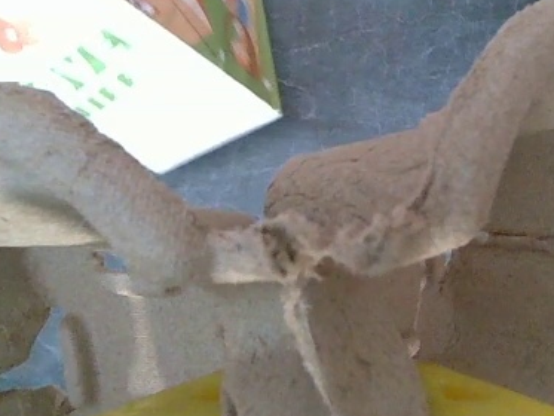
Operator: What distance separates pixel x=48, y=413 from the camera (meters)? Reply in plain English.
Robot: Measured from the camera, pixel x=48, y=413 is 0.127 m away.
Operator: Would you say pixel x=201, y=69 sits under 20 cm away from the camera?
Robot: No.
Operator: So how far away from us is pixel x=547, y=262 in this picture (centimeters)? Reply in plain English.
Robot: The estimated depth of pixel x=547, y=262 from the camera is 10.9 cm.
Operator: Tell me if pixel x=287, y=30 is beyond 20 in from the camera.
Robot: No.
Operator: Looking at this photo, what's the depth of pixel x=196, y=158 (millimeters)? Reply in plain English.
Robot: From the lens, pixel x=196, y=158 is about 440 mm away.
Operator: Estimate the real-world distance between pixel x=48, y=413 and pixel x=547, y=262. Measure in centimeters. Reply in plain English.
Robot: From pixel x=48, y=413 to pixel x=547, y=262 it is 10.6 cm.
